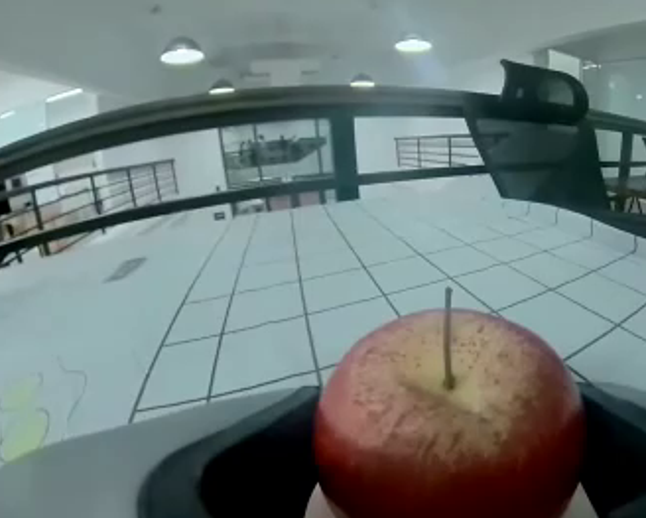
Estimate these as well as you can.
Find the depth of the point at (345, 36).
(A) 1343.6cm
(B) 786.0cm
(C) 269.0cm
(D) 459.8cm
(D)
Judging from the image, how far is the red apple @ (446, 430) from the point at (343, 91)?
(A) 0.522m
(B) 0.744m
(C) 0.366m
(B)
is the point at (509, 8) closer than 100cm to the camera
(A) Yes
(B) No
(B)
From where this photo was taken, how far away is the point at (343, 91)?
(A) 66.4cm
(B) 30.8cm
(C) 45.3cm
(A)
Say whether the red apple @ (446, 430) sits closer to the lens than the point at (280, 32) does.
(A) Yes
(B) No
(A)
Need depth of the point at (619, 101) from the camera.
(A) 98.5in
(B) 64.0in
(A)
